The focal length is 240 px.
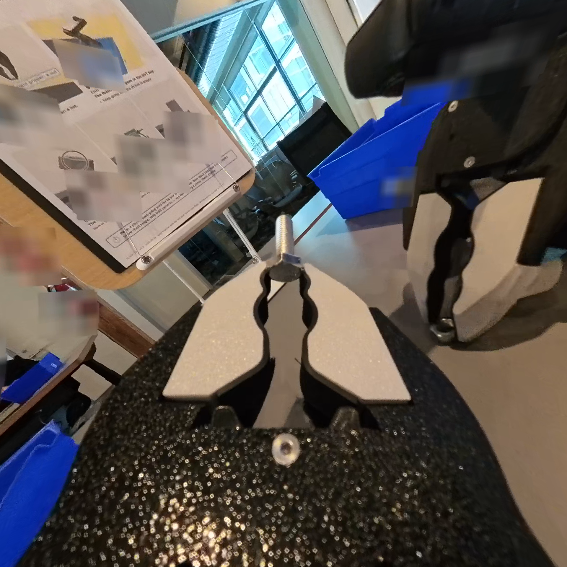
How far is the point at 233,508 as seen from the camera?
4.2 cm

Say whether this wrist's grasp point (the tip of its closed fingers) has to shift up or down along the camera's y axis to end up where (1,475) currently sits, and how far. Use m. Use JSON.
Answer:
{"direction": "down", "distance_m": 0.162}

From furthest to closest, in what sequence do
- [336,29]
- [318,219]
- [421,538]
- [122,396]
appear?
1. [336,29]
2. [318,219]
3. [122,396]
4. [421,538]

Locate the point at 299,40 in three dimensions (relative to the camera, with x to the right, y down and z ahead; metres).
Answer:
(0.225, -3.520, 3.451)

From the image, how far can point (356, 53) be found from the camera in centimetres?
10.9

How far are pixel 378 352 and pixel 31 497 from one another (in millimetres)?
231

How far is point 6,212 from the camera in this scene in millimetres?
292

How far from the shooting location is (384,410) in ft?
0.200

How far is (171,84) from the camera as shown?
0.388 metres

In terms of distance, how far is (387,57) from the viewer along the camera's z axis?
9.8cm

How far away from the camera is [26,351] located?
108.72 inches

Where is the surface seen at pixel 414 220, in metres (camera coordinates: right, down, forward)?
(0.097, -0.046, 0.175)

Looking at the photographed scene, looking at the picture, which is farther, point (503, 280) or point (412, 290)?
point (412, 290)

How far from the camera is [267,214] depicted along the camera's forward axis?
367.1 centimetres

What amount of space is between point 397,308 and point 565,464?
124 mm

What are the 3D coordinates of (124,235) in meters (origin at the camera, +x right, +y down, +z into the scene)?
(-0.233, -0.070, 0.347)

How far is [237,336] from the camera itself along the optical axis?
0.081 meters

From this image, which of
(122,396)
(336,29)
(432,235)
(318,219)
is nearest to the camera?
(122,396)

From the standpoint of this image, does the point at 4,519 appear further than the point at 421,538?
Yes

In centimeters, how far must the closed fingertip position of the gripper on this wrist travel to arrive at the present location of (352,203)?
30.1

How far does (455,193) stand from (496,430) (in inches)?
5.53

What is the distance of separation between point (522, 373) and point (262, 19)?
18.674 feet

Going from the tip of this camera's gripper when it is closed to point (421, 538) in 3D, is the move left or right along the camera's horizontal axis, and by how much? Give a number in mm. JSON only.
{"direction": "right", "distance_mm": 22}

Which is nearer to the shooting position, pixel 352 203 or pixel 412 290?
pixel 412 290

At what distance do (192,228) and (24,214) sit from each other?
0.198 metres

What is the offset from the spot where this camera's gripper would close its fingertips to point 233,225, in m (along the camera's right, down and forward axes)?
(-0.100, -0.107, 0.330)

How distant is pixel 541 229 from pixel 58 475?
335mm
